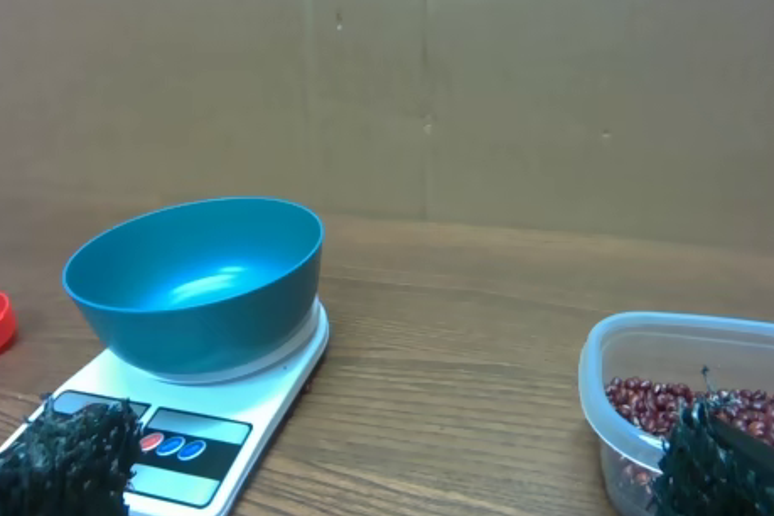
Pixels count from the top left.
- the red button target offset from the jaw tips (centimetres; count right and down and forward as positive): -15.1, 17.3, 17.0
- end effector to the white scale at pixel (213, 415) axial (centimetres): 18.5
- jaw tips to the blue bowl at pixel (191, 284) forward along the approach axis (centimetres): 30.5
